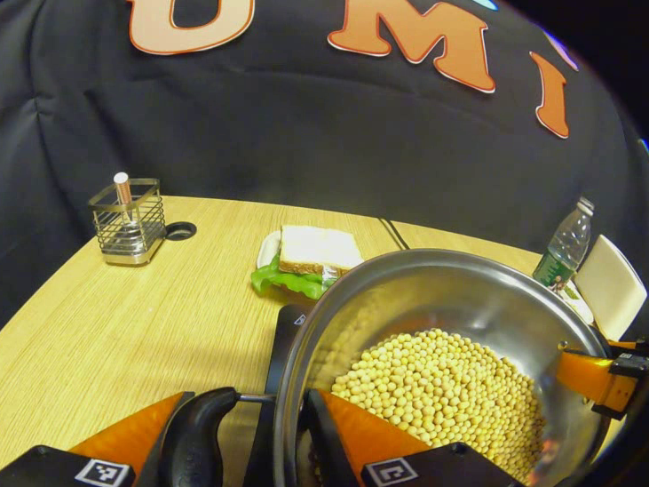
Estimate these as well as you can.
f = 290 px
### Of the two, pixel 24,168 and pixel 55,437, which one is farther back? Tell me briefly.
It's pixel 24,168.

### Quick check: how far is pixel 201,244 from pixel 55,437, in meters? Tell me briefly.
I'd say 0.316 meters.

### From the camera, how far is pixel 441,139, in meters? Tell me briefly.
Looks like 0.478 meters.

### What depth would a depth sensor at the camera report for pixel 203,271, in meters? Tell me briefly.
Pixel 203,271 sits about 0.303 meters away.

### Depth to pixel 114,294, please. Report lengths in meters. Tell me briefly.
Pixel 114,294 sits about 0.231 meters away.

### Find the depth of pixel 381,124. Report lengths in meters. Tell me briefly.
It's 0.466 meters away.

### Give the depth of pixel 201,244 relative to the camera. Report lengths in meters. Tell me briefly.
Somewhere near 0.351 meters.

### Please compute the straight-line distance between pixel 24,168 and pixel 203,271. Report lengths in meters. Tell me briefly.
It comes to 0.459 meters.

